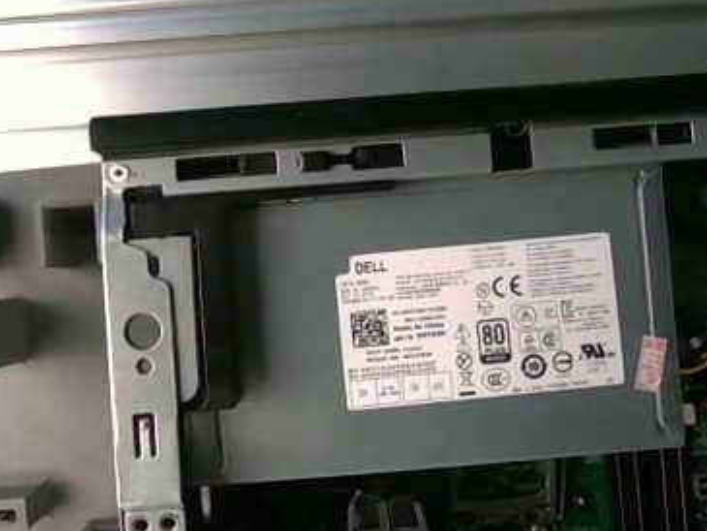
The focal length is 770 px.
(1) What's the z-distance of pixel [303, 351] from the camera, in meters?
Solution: around 0.212 m
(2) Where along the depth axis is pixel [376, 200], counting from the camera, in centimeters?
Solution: around 21.3 cm
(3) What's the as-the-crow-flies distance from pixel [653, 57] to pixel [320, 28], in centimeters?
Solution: around 16.6 cm
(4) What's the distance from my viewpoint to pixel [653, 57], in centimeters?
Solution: around 37.8 cm
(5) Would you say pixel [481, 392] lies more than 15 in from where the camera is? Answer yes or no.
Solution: no
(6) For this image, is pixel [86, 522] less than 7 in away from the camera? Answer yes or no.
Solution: no
